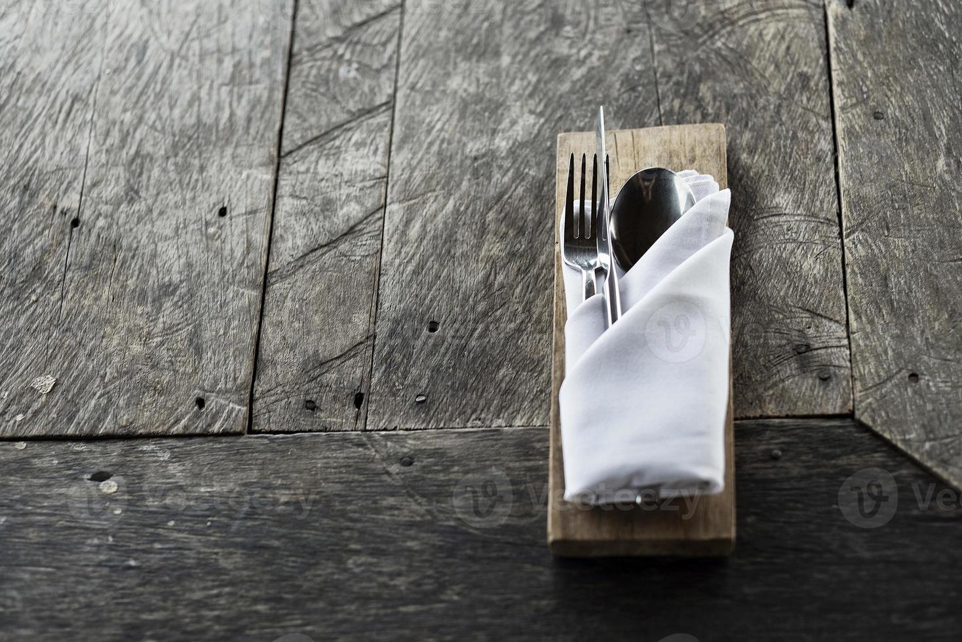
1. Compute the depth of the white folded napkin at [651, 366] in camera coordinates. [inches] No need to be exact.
27
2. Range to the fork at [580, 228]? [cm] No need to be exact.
76
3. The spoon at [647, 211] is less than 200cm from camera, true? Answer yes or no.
yes
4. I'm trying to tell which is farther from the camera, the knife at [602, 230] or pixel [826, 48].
pixel [826, 48]
